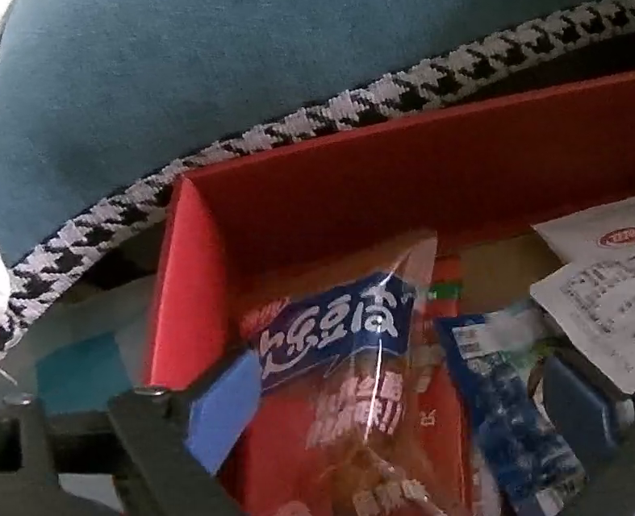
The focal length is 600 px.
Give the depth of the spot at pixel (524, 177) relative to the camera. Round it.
24 centimetres
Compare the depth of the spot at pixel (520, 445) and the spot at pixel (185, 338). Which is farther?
the spot at pixel (185, 338)
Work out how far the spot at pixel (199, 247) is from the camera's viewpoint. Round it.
23 centimetres
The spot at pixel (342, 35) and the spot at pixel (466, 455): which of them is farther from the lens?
the spot at pixel (342, 35)
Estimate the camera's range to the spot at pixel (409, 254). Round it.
21 centimetres
